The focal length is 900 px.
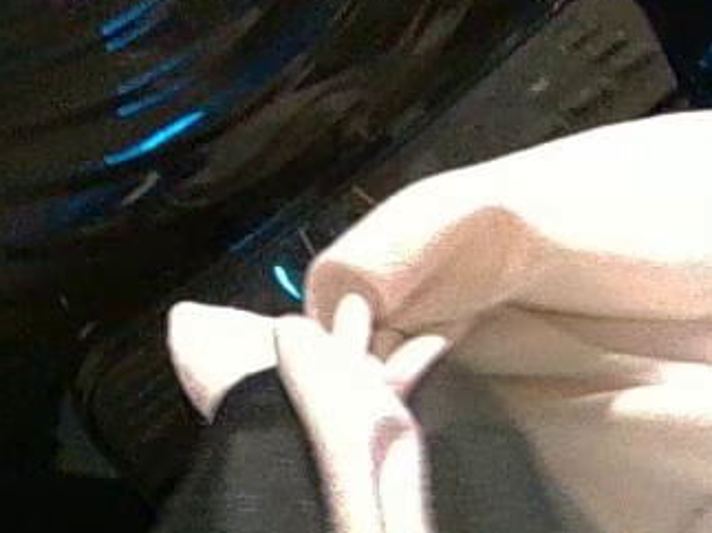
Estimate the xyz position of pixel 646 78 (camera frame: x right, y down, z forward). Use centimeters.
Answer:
(11.1, -7.2, 35.1)

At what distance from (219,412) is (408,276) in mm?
28

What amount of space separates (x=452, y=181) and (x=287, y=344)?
27 millimetres

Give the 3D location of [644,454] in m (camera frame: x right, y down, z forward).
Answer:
(0.032, 0.021, 0.099)

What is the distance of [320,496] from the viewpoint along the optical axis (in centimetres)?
6.7

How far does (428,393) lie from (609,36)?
0.971ft

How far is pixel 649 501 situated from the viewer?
0.099 metres

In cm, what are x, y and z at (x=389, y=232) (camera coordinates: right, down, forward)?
(0.3, -0.3, 9.4)

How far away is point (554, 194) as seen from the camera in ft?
0.314

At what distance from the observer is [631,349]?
0.330 ft

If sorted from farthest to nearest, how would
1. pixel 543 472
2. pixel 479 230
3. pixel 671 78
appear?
pixel 671 78
pixel 479 230
pixel 543 472

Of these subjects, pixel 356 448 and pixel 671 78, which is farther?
pixel 671 78

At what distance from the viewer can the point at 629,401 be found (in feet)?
0.328

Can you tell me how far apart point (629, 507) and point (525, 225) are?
0.113 ft

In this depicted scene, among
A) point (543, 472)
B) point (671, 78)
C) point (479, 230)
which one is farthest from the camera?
point (671, 78)

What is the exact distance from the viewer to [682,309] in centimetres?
9.8

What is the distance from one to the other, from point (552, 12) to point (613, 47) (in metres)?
0.027

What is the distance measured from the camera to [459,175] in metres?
0.097

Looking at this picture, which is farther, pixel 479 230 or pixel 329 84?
pixel 329 84

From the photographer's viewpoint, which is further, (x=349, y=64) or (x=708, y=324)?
(x=349, y=64)

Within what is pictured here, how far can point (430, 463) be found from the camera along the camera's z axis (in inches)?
2.85

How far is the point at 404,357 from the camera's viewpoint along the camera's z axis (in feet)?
0.291
